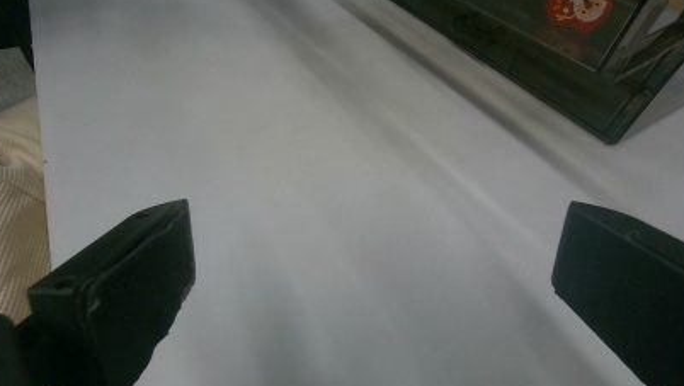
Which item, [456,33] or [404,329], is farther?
[456,33]

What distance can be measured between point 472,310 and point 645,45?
0.417 feet

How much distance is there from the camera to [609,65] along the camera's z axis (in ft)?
0.46

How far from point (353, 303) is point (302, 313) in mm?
22

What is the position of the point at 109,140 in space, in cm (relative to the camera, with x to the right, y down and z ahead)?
(-13.5, -3.1, 21.1)

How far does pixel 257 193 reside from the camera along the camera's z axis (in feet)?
0.62

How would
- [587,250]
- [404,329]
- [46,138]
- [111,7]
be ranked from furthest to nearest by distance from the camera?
[111,7] > [46,138] > [404,329] > [587,250]

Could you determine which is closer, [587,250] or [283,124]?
[587,250]

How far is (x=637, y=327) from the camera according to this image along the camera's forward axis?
6.9 centimetres

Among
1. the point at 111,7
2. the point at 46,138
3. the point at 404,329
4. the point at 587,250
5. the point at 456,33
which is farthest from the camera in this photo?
the point at 111,7

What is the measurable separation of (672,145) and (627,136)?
2.4 centimetres

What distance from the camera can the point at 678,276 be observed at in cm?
6.2

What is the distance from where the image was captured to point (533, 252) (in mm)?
172

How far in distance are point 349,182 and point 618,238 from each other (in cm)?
13.4

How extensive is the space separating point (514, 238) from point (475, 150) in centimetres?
5.9

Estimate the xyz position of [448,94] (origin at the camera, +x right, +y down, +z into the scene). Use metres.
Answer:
(0.069, -0.065, 0.243)

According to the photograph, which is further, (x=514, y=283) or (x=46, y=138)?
(x=46, y=138)

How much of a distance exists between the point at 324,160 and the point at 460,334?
4.32 inches

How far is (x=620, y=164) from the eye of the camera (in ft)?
0.68

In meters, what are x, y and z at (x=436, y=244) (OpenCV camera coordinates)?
(0.044, 0.024, 0.174)

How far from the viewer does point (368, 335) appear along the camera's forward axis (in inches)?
5.79

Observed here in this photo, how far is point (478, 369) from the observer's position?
14.0 cm

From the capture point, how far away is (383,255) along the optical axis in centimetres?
16.9
